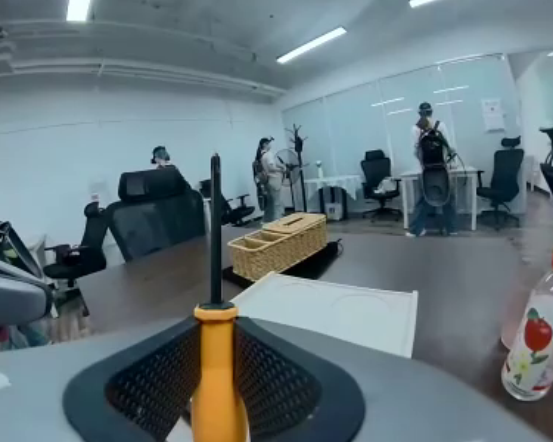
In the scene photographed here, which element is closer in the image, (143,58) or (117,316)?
(117,316)

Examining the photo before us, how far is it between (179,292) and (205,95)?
408.1 cm

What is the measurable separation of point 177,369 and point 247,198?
4103 millimetres

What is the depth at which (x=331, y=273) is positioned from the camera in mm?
552

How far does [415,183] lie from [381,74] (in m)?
1.902

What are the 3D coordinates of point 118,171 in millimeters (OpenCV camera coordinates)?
(-2160, -687, 2524)

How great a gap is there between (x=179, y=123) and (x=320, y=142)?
2744mm

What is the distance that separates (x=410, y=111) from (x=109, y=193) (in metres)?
4.791

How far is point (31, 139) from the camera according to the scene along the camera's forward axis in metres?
1.585

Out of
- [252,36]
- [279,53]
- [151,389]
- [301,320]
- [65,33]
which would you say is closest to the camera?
[151,389]

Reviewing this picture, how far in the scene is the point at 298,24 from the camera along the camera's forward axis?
321.3cm

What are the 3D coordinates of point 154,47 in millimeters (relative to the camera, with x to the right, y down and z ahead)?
(-1741, -2686, 2486)

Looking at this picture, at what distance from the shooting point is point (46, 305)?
8.7 centimetres

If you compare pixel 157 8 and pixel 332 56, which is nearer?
pixel 157 8

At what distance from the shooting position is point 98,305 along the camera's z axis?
0.442 metres

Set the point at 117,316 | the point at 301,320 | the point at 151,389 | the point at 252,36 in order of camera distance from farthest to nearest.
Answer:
1. the point at 252,36
2. the point at 117,316
3. the point at 301,320
4. the point at 151,389

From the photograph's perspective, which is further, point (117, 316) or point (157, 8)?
point (157, 8)

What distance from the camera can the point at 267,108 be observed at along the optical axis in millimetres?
4745

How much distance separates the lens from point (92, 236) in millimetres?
1822

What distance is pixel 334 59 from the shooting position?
3677 mm

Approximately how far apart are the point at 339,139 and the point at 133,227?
409.2cm

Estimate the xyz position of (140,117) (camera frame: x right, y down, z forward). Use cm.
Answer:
(-198.5, -158.7, 271.8)

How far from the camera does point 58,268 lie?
1504 mm
